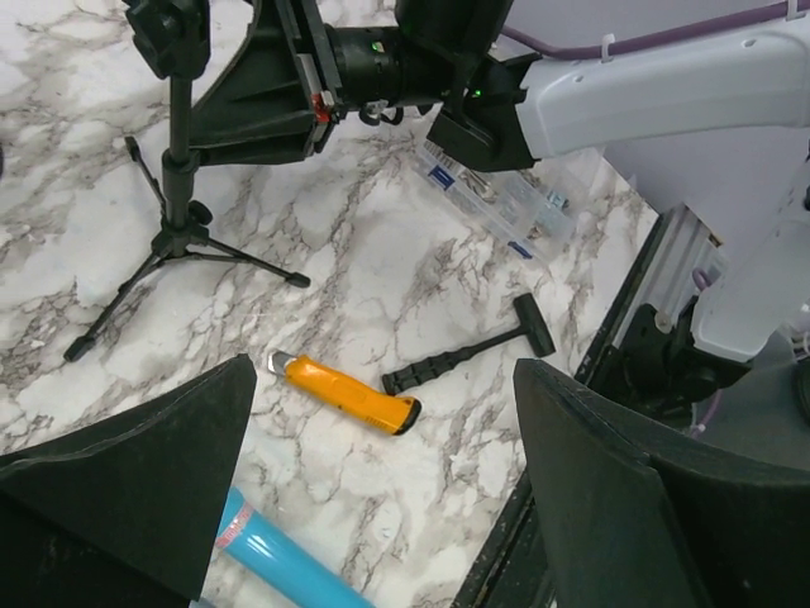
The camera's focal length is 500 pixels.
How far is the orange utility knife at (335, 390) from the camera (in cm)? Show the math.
Real size ≈ 13.8 cm
Endpoints: (269, 365), (415, 421)
Size in pixels = sqrt((415 - 269)^2 + (421 - 365)^2) = 156 px
Distance = focal length * real size / size in pixels = 500 * 13.8 / 156 = 44.2 cm
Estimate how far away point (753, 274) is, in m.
0.385
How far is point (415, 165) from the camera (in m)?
0.560
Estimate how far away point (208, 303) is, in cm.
42.7
